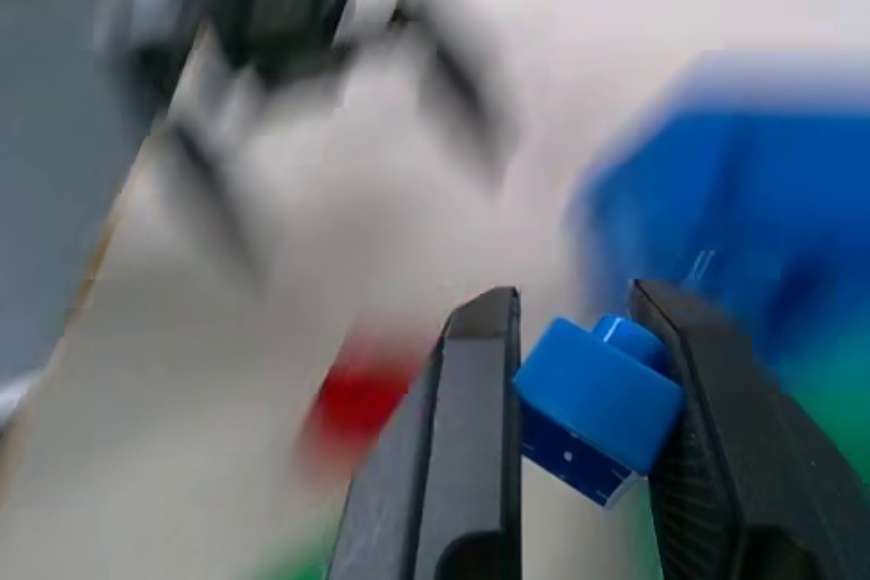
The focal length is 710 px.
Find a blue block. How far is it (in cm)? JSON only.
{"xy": [600, 412], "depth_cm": 7.4}
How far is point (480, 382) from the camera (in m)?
0.075
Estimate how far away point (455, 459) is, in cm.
6.4
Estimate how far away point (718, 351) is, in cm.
7.9
